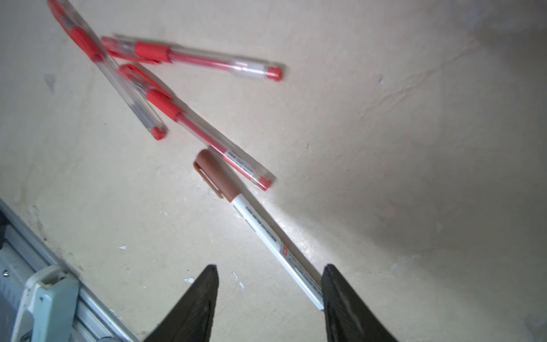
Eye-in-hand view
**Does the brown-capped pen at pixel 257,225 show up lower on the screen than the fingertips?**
No.

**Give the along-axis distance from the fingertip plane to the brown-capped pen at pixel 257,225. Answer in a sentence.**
Moving straight along its axis, the tool tip reaches the level of the brown-capped pen at pixel 257,225 after 5 centimeters.

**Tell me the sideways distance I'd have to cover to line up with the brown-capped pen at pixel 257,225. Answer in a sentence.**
In the left-right direction, the brown-capped pen at pixel 257,225 is displaced from the claw by 1 centimeter to the left.

